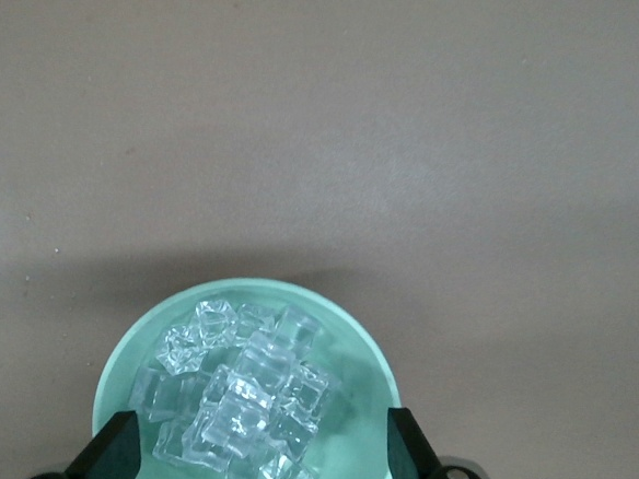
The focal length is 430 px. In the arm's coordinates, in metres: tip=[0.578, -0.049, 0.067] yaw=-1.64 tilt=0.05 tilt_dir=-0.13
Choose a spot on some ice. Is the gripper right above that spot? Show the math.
Ice: at (241, 410)
Spot straight below the gripper: (268, 378)
Offset right in the image: about -0.014 m
Offset up in the image: about -0.016 m
Image right, in the arm's axes = (cos(yaw), sin(yaw)) = (cos(-1.64), sin(-1.64)) = (-0.069, -0.998)
Image up, in the arm's axes = (-sin(yaw), cos(yaw)) = (0.998, -0.069)
Move = offset right * image right + offset up * image up = -0.014 * (-0.069, -0.998) + (-0.016) * (0.998, -0.069) = (-0.015, 0.015) m
New position = tip + move = (0.578, -0.049) + (-0.015, 0.015) = (0.563, -0.034) m
Distance to move = sqrt((-0.015)^2 + 0.015^2) = 0.021 m
Lined up (within 0.02 m)? 0.021 >= 0.02, so no
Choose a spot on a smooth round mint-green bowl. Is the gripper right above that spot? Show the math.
Smooth round mint-green bowl: at (360, 362)
Spot straight below the gripper: (268, 378)
Offset right in the image: about 0.043 m
Offset up in the image: about 0.012 m
Image right, in the arm's axes = (cos(yaw), sin(yaw)) = (cos(-1.64), sin(-1.64)) = (-0.069, -0.998)
Image up, in the arm's axes = (-sin(yaw), cos(yaw)) = (0.998, -0.069)
Move = offset right * image right + offset up * image up = 0.043 * (-0.069, -0.998) + 0.012 * (0.998, -0.069) = (0.009, -0.044) m
New position = tip + move = (0.578, -0.049) + (0.009, -0.044) = (0.587, -0.093) m
Distance to move = sqrt(0.009^2 + (-0.044)^2) = 0.045 m
Lined up (within 0.02 m)? 0.045 >= 0.02, so no
